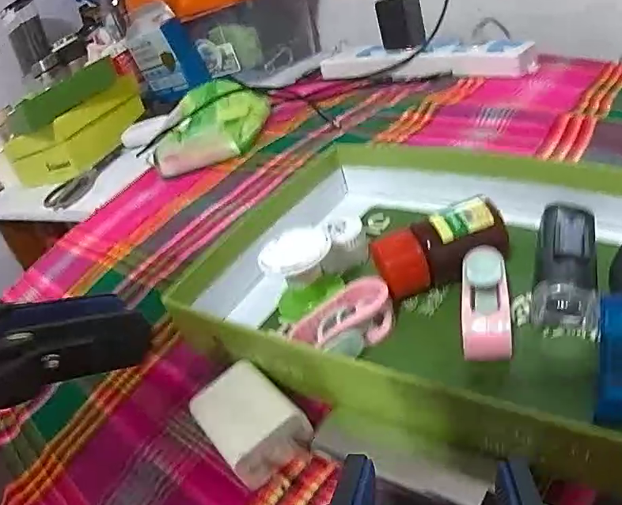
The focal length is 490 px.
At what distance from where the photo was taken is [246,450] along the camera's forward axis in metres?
0.156

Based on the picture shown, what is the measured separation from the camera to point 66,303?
0.190 meters

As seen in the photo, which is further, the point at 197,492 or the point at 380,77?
the point at 380,77

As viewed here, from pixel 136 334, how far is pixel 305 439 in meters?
0.072

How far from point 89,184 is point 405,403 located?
0.554m

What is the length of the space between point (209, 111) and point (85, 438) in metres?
0.326

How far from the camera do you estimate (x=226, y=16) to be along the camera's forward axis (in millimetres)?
667

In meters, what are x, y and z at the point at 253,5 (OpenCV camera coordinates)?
(-0.103, -0.365, 0.656)

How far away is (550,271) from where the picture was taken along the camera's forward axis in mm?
173

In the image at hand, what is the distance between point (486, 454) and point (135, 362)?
121 millimetres

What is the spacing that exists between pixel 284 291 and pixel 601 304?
0.148m

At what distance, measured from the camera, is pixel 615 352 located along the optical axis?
138mm

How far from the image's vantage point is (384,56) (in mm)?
531

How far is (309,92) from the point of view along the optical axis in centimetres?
57.3

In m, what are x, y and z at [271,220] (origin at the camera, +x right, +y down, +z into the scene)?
(-0.022, -0.018, 0.267)

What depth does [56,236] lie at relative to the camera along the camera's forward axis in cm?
98.3

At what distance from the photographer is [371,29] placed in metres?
0.741

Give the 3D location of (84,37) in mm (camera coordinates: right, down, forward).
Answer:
(-542, -507, 960)

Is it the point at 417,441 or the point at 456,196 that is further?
the point at 456,196

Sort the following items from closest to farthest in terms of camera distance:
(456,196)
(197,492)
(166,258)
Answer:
(197,492), (456,196), (166,258)

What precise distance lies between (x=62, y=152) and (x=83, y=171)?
0.065 meters

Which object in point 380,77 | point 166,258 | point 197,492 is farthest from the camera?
point 380,77

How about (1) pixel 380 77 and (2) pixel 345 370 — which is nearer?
(2) pixel 345 370
